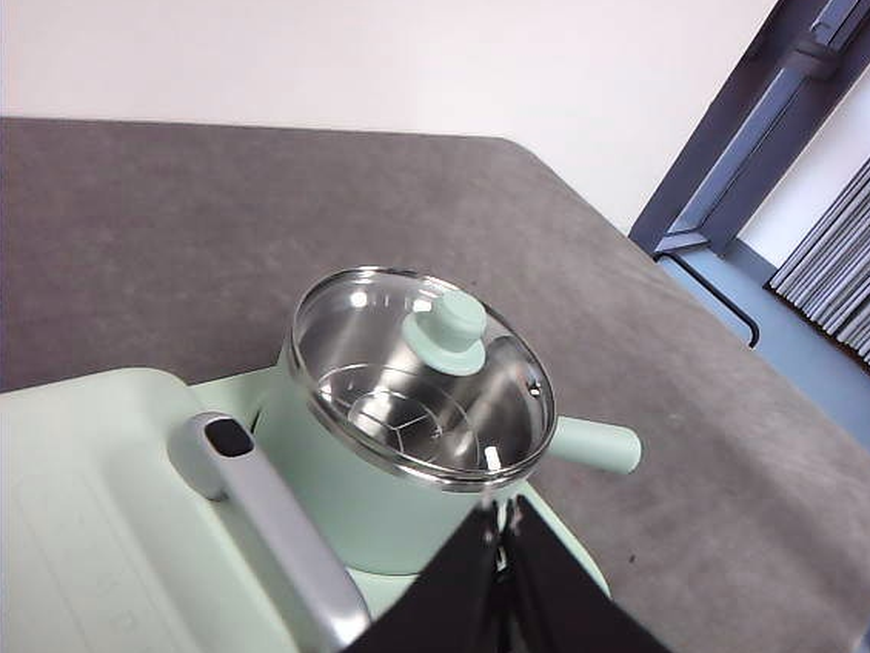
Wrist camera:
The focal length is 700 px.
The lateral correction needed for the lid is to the left.
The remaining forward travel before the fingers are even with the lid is 9.6 inches.
